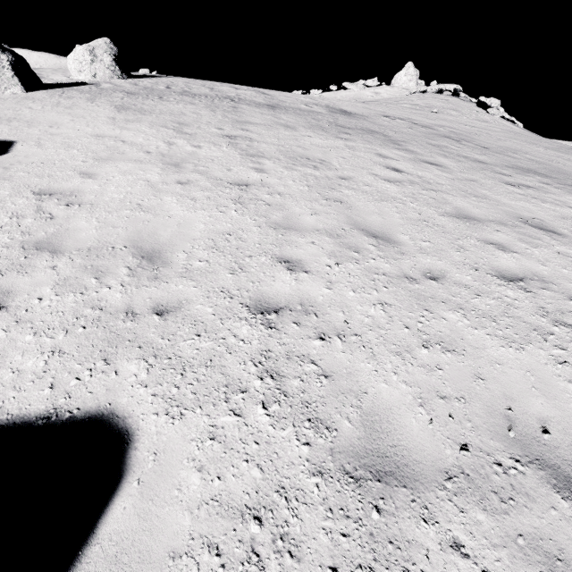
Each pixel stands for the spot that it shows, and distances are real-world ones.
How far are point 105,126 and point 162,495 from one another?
1180 centimetres

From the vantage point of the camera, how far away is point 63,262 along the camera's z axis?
450 cm

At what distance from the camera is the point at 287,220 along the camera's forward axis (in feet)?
19.0

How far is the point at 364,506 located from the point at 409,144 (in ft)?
41.2

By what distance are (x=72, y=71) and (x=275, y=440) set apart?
24.8 m

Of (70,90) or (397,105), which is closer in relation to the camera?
(70,90)

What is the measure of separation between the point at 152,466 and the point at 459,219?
7.02 meters

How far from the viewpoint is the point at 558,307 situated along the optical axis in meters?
4.30

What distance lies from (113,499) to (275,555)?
4.47ft

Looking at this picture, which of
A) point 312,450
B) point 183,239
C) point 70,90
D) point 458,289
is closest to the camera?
point 312,450

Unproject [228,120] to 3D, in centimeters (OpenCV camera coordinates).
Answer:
(-237, -680, 1173)

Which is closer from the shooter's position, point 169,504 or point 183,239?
point 169,504

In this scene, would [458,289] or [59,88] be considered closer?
[458,289]

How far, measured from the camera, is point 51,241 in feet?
16.0

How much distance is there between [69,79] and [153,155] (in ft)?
50.4

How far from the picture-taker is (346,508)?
2.34 metres

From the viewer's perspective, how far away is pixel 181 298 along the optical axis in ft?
13.2

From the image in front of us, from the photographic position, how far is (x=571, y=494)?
8.16 ft

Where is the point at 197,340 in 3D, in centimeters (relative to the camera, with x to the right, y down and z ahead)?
(-108, 67, 350)

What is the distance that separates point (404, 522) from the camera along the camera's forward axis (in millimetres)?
2289

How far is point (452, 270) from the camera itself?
15.9ft

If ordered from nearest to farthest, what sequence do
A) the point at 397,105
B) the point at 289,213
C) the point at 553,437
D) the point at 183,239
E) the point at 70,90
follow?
the point at 553,437, the point at 183,239, the point at 289,213, the point at 70,90, the point at 397,105

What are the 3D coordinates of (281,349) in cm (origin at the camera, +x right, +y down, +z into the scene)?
(-6, 77, 345)
